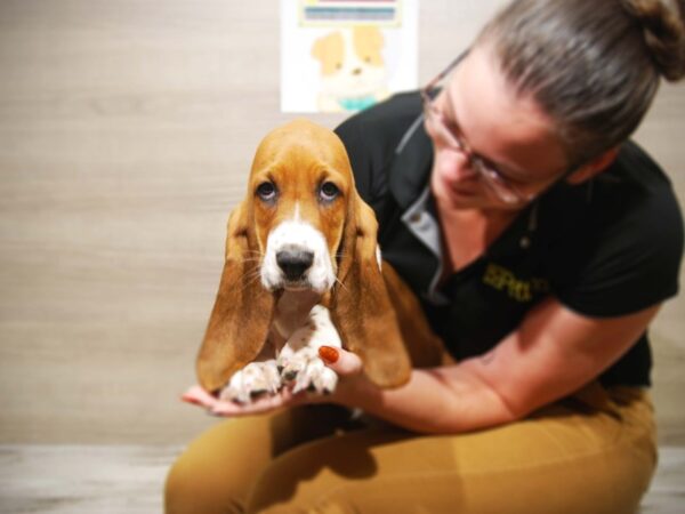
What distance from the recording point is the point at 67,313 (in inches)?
32.8

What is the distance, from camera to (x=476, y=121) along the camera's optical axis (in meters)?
0.82

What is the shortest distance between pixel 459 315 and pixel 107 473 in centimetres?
67

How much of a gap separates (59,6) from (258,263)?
413mm

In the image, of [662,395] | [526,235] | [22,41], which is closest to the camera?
[22,41]

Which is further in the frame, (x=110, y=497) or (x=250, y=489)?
(x=250, y=489)

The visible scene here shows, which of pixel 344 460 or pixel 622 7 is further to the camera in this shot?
pixel 344 460

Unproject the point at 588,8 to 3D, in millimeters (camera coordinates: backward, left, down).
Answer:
(-890, -359, -363)

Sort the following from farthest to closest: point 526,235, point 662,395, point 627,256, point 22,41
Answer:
point 662,395 > point 627,256 > point 526,235 > point 22,41

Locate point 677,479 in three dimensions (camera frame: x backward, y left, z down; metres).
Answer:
(-1.45, -0.80, 0.53)

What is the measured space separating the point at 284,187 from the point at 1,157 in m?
0.44

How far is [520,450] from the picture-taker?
1.46 metres

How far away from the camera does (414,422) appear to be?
143 cm

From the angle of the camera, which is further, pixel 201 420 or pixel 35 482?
pixel 201 420

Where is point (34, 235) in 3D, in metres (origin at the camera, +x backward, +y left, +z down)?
(-0.76, 0.38, -0.03)

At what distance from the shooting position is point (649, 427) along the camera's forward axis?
158 centimetres

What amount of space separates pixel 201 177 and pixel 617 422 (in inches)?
54.7

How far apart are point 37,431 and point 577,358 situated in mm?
1112

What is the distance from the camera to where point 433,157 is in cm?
81

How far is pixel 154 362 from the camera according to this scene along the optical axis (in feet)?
2.89

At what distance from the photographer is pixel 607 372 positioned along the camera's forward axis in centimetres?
165

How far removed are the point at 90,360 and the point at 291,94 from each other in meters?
0.48

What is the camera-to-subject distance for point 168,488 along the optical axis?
105 centimetres
